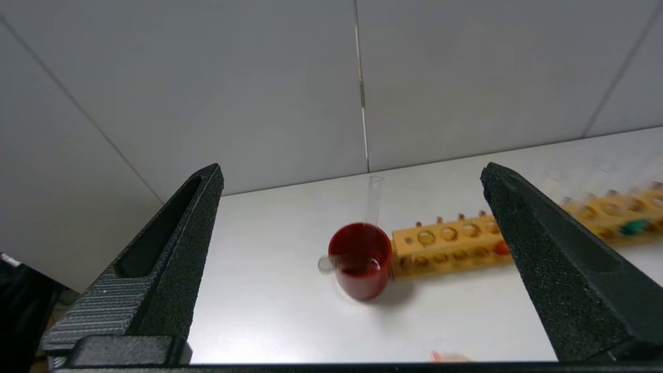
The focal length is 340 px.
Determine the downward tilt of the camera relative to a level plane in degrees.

about 50 deg

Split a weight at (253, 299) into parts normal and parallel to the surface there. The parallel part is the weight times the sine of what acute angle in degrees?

about 0 deg

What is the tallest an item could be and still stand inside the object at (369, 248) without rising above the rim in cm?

about 8cm

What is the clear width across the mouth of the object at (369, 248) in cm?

about 7cm

